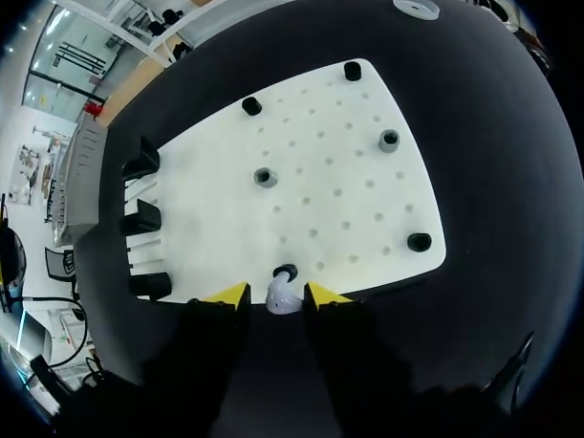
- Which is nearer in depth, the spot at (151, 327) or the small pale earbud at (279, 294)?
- The small pale earbud at (279, 294)
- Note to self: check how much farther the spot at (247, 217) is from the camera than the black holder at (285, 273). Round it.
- Approximately 0.02 m
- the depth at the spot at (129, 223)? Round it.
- Approximately 0.15 m
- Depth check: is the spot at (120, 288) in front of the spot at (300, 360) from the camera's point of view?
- Nope
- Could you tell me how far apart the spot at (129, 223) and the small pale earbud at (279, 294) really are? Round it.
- Approximately 0.16 m
